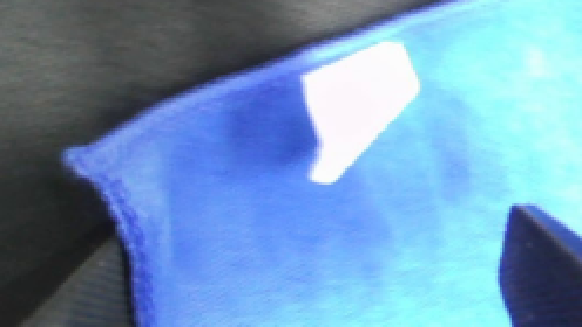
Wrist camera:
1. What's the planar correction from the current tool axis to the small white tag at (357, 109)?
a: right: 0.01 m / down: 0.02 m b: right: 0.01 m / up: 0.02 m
b
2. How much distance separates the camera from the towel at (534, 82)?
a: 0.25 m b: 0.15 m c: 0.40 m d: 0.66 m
b
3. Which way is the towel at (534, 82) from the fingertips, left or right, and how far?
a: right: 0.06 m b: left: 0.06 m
a
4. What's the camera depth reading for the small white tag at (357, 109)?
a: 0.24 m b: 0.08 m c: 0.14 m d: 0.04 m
c
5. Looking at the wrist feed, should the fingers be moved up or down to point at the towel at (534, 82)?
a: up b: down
a
